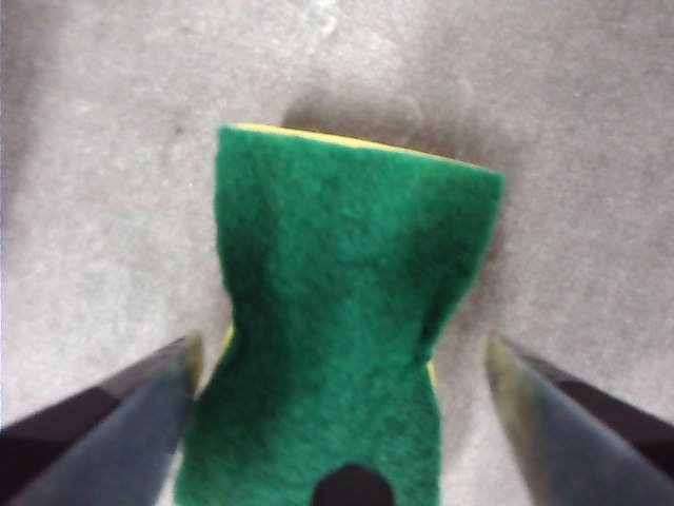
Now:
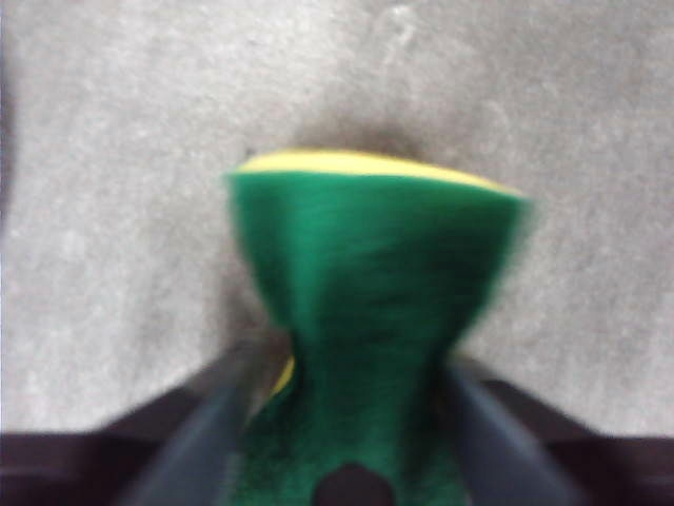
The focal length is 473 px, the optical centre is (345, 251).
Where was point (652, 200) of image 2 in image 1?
[560, 200]
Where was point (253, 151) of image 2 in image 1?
[181, 130]
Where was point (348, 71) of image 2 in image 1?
[272, 59]
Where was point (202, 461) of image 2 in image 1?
on the gripper
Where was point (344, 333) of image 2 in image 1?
moved
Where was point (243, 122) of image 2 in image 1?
[174, 103]
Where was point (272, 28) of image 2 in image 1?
[205, 16]
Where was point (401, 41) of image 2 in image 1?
[324, 33]
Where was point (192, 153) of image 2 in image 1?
[127, 129]
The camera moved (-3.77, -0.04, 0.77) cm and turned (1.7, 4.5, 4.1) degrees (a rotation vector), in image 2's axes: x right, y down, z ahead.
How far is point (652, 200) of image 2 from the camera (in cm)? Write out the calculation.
Same point in image 1: (560, 200)
Lens distortion: small
Without the rotation = (560, 200) rotated by (-1.7, -4.5, -4.1) degrees = (513, 202)
Shift in x = 513 - 652 = -139 px
Pixels from centre = 513 - 345 = 168 px
Depth = (focal length × move right - pixels from centre × move ahead) / shift = (473 × (-3.77) - 168 × 0.77) / (-139) = (-1783.21 - 129.36) / (-139) = -1912.57 / (-139) = 13.8 cm
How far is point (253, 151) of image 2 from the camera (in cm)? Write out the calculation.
Same point in image 1: (181, 130)
Lens distortion: small
Without the rotation = (181, 130) rotated by (-1.7, -4.5, -4.1) degrees = (131, 155)
Shift in x = 131 - 253 = -122 px
Pixels from centre = 131 - 345 = -214 px
Depth = (focal length × move right - pixels from centre × move ahead) / shift = (473 × (-3.77) - (-214) × 0.77) / (-122) = (-1783.21 - (-164.78)) / (-122) = -1618.43 / (-122) = 13.3 cm
